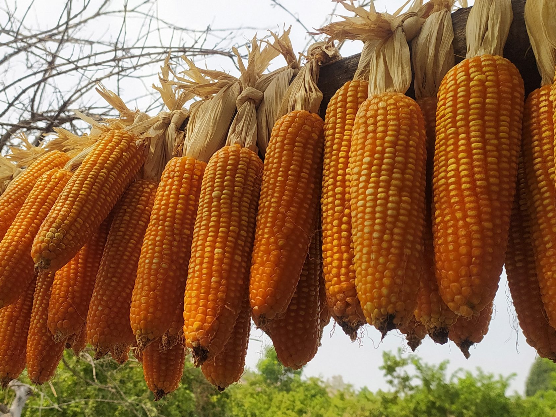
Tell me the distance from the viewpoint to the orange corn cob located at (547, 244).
It's about 12.3 in away.

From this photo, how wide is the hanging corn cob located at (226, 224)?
The hanging corn cob located at (226, 224): about 1.9 in.

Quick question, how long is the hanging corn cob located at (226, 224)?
I'd put the hanging corn cob located at (226, 224) at 10.4 in.

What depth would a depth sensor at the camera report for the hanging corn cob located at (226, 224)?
Depth: 15.8 in.

